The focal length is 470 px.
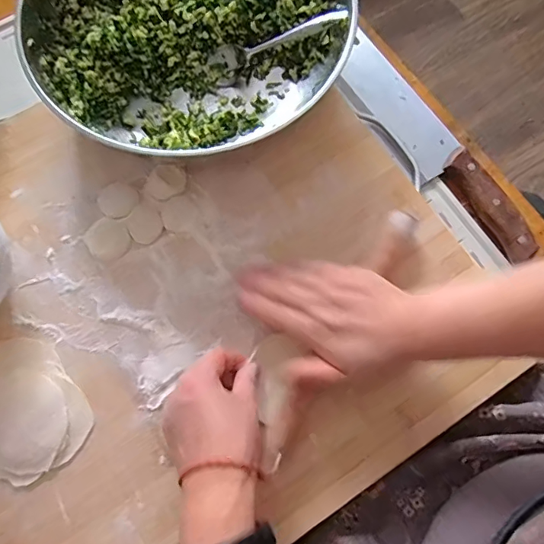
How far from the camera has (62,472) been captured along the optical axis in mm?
397

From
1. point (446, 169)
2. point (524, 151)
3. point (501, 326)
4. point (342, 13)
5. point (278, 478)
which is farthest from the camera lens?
point (524, 151)

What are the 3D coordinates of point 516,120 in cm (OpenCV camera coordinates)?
(61.5, -38.2, 116.3)

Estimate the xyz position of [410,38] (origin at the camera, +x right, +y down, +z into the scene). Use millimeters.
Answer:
(353, -597, 1165)

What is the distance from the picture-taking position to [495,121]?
1.18 m

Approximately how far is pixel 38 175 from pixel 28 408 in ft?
0.73

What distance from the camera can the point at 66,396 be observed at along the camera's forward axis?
0.40 m

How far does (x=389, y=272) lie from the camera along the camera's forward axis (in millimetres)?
418

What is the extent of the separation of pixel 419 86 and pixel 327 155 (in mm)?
142

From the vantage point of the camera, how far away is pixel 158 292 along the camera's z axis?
431 millimetres

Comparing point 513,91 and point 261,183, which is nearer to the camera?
point 261,183

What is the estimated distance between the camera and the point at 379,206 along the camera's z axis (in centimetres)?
45.4

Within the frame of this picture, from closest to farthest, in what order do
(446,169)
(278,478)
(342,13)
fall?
(278,478)
(342,13)
(446,169)

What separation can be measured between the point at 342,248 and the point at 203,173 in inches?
6.13

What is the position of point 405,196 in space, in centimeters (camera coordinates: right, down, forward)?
(13.1, -7.5, 45.7)

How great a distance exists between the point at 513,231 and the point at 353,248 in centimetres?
16.3

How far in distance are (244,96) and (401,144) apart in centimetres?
17.3

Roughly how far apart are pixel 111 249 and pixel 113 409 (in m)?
0.14

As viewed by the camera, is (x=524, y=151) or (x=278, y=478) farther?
(x=524, y=151)

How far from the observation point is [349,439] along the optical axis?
0.40 m

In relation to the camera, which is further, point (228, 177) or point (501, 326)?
point (228, 177)

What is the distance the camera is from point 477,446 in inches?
15.84

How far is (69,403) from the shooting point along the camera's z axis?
40.2 centimetres
